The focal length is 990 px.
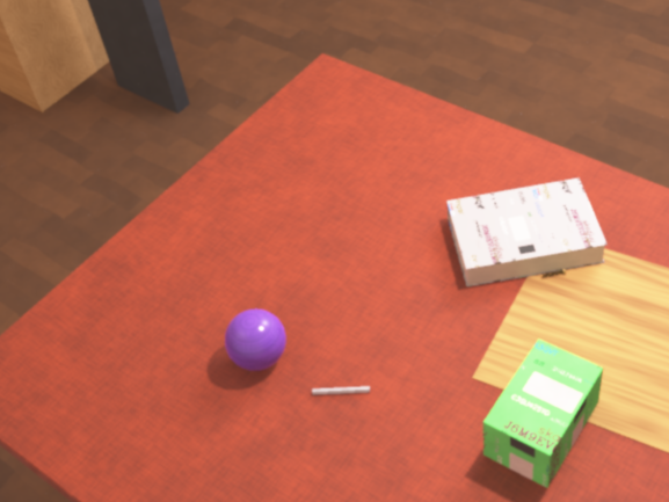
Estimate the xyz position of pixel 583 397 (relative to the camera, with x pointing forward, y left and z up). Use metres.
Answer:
(1.057, -0.266, -0.156)

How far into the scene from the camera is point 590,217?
126.9 centimetres

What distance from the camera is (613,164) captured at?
89.03 inches

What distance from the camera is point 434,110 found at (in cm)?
149.9

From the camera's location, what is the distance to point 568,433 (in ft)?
3.453

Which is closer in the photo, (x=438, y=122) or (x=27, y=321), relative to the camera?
(x=27, y=321)

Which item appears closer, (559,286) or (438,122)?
(559,286)

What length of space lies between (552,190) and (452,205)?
5.25 inches

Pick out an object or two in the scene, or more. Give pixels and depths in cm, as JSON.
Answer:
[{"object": "ball", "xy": [255, 340], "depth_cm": 116.7}, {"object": "book", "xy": [525, 232], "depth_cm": 126.6}, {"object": "box", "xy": [542, 412], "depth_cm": 105.1}]

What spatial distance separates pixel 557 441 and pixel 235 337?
38.8 centimetres

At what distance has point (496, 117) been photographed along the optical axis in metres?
2.413

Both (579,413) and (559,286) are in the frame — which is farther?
(559,286)

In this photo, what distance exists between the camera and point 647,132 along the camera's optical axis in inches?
91.17

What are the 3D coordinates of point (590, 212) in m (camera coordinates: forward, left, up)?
(1.275, -0.330, 0.049)

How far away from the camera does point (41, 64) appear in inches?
101.06

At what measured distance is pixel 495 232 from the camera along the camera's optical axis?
50.08 inches

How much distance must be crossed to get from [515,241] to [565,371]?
0.229 m

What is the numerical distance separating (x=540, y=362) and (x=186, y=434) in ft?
1.377
